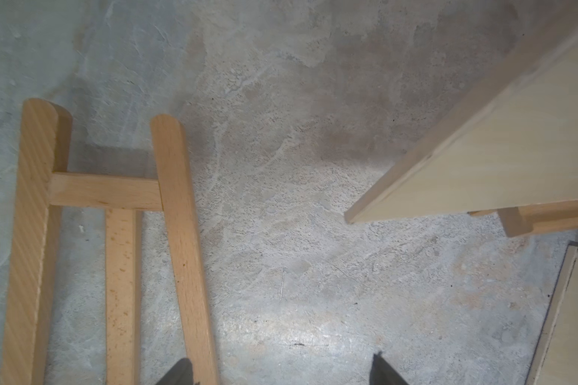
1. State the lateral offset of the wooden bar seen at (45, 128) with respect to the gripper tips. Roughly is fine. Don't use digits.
Left: thirteen centimetres
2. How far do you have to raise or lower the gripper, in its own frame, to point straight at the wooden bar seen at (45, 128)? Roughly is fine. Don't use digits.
Up: seven centimetres
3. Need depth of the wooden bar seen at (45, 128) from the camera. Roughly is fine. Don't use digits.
Fourteen centimetres
